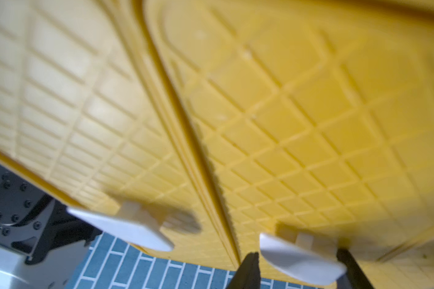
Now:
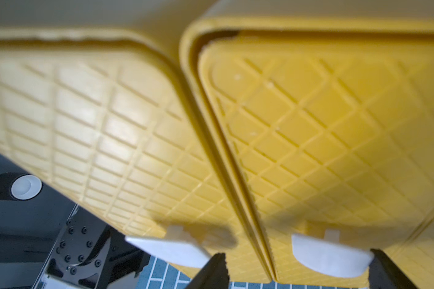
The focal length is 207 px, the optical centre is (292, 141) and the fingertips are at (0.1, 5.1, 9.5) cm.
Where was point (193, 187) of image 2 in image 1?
[150, 165]
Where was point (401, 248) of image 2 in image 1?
[376, 262]
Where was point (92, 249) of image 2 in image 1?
[30, 209]
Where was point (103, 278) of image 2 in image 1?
[43, 242]
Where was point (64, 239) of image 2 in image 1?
out of view
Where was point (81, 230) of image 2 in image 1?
[19, 186]
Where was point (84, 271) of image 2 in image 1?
[20, 233]
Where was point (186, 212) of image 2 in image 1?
[142, 191]
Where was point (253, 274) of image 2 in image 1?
[218, 260]
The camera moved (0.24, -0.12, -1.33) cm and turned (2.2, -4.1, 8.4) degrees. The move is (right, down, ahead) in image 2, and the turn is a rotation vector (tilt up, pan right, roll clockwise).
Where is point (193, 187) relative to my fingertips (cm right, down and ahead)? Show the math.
Same point in image 1: (150, 165)
Lens distortion: small, but non-square pixels can throw off triangulation
Depth by eye ≈ 8.5 cm
Right of the camera = (x - centre x) × depth / focal length = (193 - 292) × 8.5 / 207 = -4.1 cm
Down from the camera = (y - centre y) × depth / focal length = (187 - 141) × 8.5 / 207 = 1.9 cm
From the fingertips = (right, down, depth) - fingertips = (-4.1, 1.9, 8.5) - (0.1, 5.1, 9.5) = (-4.2, -3.2, -1.0) cm
Between the fingers? no
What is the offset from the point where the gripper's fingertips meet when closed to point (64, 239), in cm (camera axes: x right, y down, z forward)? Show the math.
Same point in image 1: out of view, so can't triangulate
Depth by eye ≈ 19.7 cm
Right of the camera ≈ -21.8 cm
Down from the camera ≈ 8.7 cm
From the fingertips = (right, down, depth) - fingertips = (-21.8, 8.7, 19.7) - (0.1, 5.1, 9.5) = (-21.9, 3.6, 10.2) cm
Between the fingers? no
